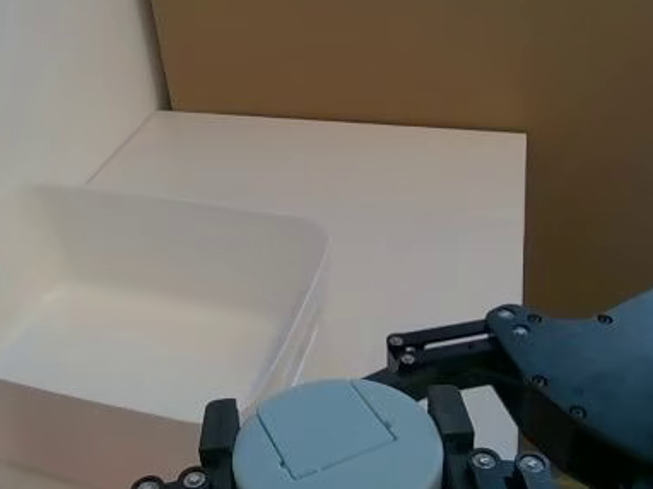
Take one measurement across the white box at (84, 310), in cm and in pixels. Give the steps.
Actual size ~ 22.2 cm
Edges: (60, 476), (102, 192)
Size in pixels = sqrt((102 - 60)**2 + (476 - 192)**2) = 287 px
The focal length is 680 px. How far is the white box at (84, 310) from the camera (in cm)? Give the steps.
Distance from the camera = focal length * actual size / size in pixels = 680 * 22.2 / 287 = 52.6 cm
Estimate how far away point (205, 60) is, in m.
0.86
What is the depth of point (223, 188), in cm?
75.0
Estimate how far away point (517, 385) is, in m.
0.23
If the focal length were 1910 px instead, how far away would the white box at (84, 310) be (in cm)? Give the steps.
Distance from the camera = focal length * actual size / size in pixels = 1910 * 22.2 / 287 = 147.7 cm
